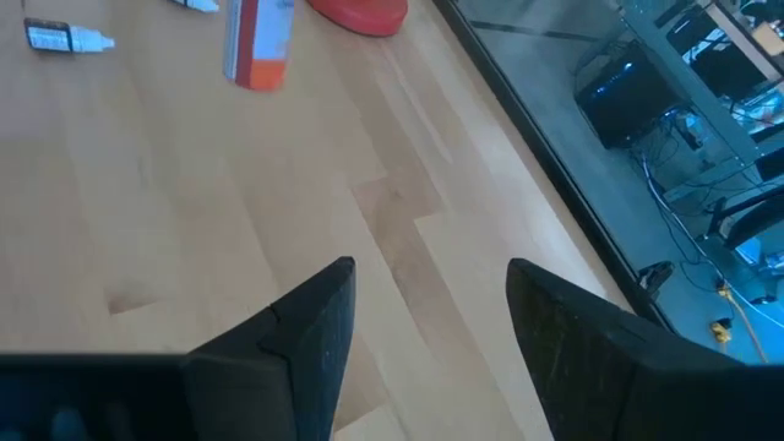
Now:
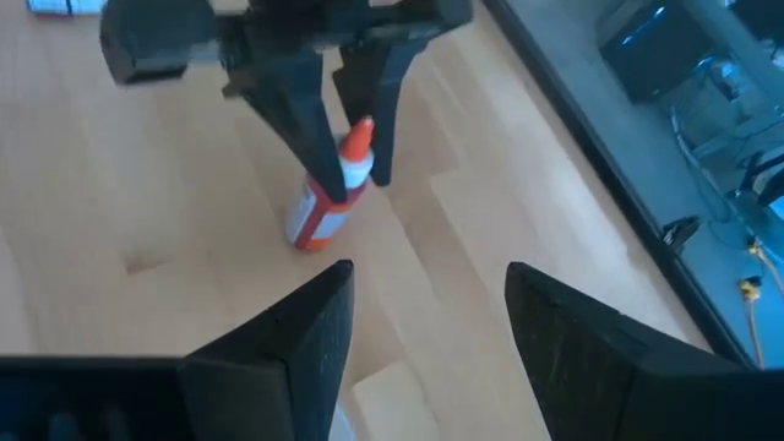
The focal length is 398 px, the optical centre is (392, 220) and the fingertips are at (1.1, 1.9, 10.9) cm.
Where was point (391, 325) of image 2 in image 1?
[376, 368]
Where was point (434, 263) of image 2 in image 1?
[420, 307]
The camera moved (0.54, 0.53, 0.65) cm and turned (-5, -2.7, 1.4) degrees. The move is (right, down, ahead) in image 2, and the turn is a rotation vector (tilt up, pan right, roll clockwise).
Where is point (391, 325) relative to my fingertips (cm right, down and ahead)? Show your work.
Same point in image 1: (376, 368)
Lens distortion: small
Corrected for the turn = (376, 368) rotated by (5, 2.7, -1.4) degrees = (398, 330)
Parallax in x = 398 − 391 = 7 px, too small to triangulate
Estimated depth ≈ 27.9 cm
Right of the camera = (x − centre x) × depth ÷ focal length = (391 − 392) × 27.9 ÷ 398 = -0.1 cm
Down from the camera = (y − centre y) × depth ÷ focal length = (325 − 220) × 27.9 ÷ 398 = 7.4 cm
Offset = (right, down, depth) − fingertips = (-0.1, 7.4, 27.9) − (1.1, 1.9, 10.9) = (-1.2, 5.5, 17.0) cm
Would the fingertips close on that exact spot? no
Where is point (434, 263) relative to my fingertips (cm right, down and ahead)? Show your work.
Same point in image 1: (420, 307)
Lens distortion: small
Corrected for the turn = (420, 307) rotated by (5, 2.7, -1.4) degrees = (440, 271)
Parallax in y = 271 − 263 = 8 px, too small to triangulate
Estimated depth ≈ 31.8 cm
Right of the camera = (x − centre x) × depth ÷ focal length = (434 − 392) × 31.8 ÷ 398 = 3.4 cm
Down from the camera = (y − centre y) × depth ÷ focal length = (263 − 220) × 31.8 ÷ 398 = 3.4 cm
Offset = (right, down, depth) − fingertips = (3.4, 3.4, 31.8) − (1.1, 1.9, 10.9) = (2.3, 1.5, 20.9) cm
Would the fingertips close on that exact spot? no
